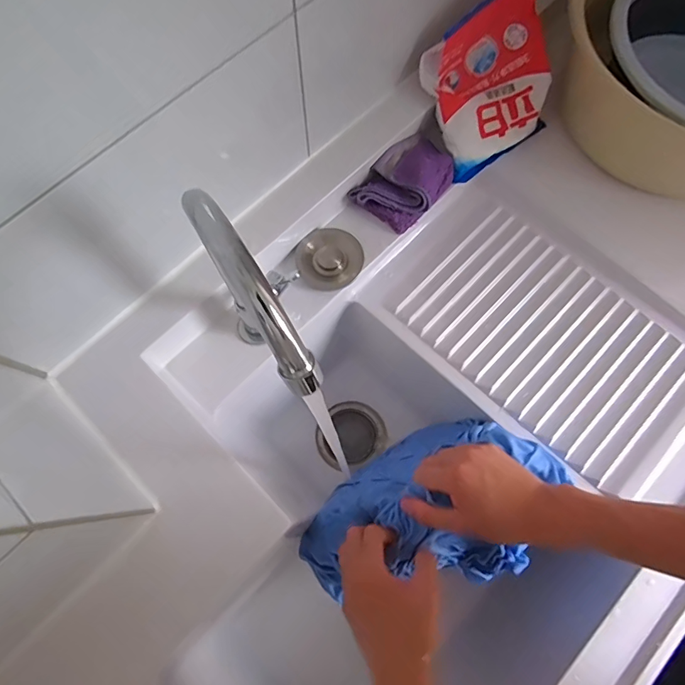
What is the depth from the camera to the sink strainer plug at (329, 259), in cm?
57.0
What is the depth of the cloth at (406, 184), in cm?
59.1
